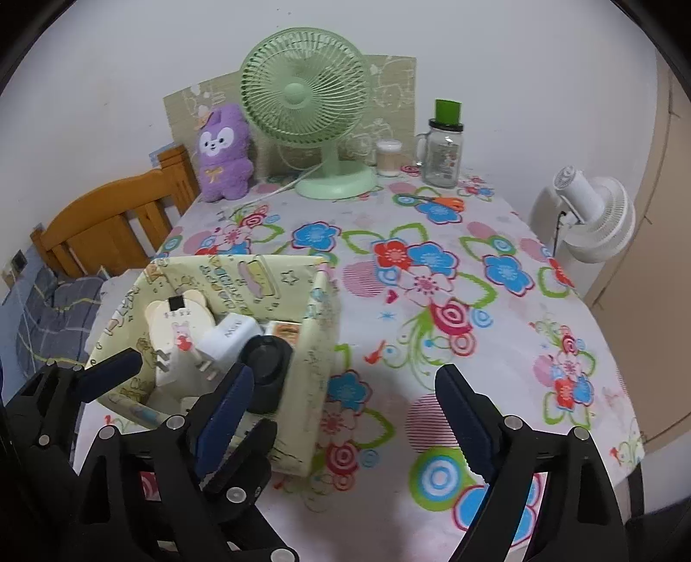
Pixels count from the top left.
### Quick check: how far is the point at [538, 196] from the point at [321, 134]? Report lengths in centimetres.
That's roughly 71.6cm.

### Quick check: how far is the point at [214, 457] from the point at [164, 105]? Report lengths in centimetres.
That's roughly 73.6cm.

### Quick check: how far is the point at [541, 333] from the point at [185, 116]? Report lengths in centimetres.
That's roughly 80.4cm.

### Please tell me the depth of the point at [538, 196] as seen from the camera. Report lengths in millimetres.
It's roughly 639mm from the lens.

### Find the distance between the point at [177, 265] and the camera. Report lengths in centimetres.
I'd say 22.9cm.

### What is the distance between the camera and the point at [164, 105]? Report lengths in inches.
Roughly 16.2in.

